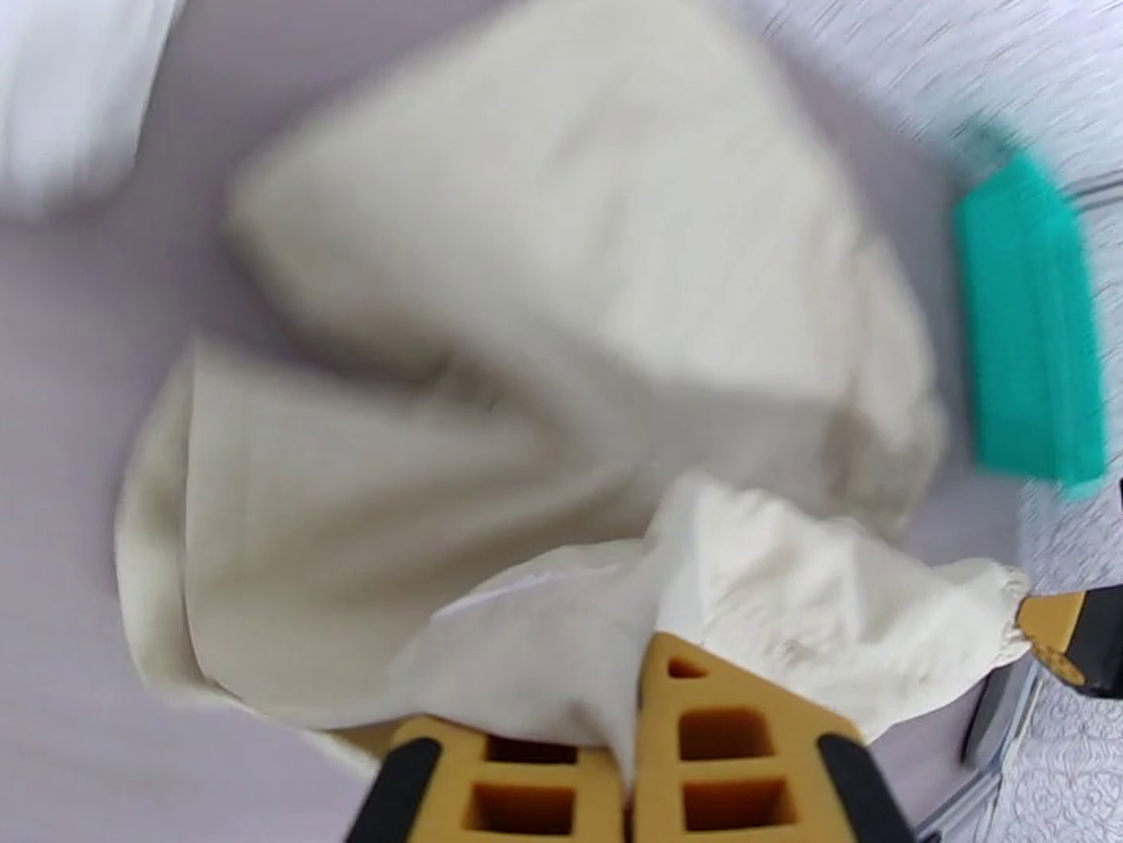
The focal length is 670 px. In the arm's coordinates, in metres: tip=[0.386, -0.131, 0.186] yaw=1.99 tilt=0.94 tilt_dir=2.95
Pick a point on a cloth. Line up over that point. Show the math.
Cloth: at (304, 514)
Going straight down, the gripper lands at: (323, 570)
Offset right in the picture ≈ -0.009 m
Offset up in the picture ≈ 0.020 m
Picture right, in the arm's axes = (cos(yaw), sin(yaw)) = (cos(1.99), sin(1.99)) = (-0.407, 0.913)
Picture up, in the arm's axes = (-sin(yaw), cos(yaw)) = (-0.913, -0.407)
Move = offset right · picture right + offset up · picture up = -0.009 · (-0.407, 0.913) + 0.020 · (-0.913, -0.407) = (-0.015, -0.016) m
Goal = tip + move = (0.386, -0.131) + (-0.015, -0.016) = (0.371, -0.147) m
Length of the move = √((-0.015)² + (-0.016)²) = 0.022 m
Already lined up (within 0.02 m)? 0.022 ≥ 0.02, so no
